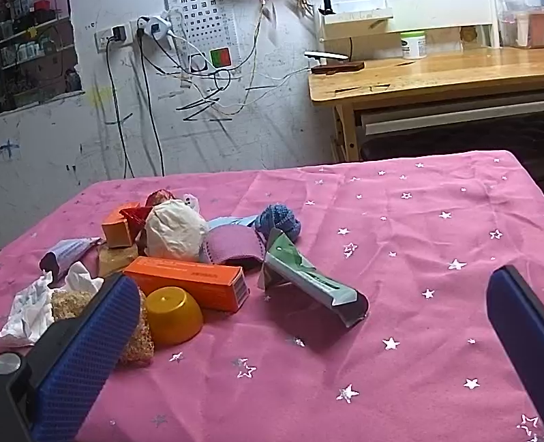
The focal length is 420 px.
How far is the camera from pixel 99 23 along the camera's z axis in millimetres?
1528

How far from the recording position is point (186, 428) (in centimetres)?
19.7

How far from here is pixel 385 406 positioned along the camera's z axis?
0.622 feet

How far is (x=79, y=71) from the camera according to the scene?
162.5 cm

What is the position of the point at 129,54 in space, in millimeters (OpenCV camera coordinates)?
(-611, -671, 1576)

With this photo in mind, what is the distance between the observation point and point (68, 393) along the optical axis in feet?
0.254

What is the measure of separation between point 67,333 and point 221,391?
0.150 metres

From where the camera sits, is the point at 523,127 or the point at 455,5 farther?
the point at 455,5

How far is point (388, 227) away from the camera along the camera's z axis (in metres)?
0.347

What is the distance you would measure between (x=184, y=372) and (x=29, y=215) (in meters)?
2.131

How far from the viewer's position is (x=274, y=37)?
1.517m

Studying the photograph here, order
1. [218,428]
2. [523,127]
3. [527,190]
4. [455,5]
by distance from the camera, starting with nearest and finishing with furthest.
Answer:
[218,428] < [527,190] < [523,127] < [455,5]

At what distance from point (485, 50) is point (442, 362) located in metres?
1.565

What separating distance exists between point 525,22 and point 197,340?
1654mm

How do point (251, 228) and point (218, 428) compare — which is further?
point (251, 228)

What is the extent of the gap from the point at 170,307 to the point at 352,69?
1194mm

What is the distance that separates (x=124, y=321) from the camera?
109 millimetres

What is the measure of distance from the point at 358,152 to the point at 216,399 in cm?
94.0

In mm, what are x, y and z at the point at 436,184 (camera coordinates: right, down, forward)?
(168, -34, 404)

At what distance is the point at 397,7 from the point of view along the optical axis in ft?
4.583

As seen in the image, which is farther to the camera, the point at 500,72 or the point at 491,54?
the point at 491,54

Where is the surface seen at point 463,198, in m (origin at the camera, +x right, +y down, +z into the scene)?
(0.179, -0.018, 0.364)

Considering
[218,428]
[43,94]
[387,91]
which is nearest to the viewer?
[218,428]
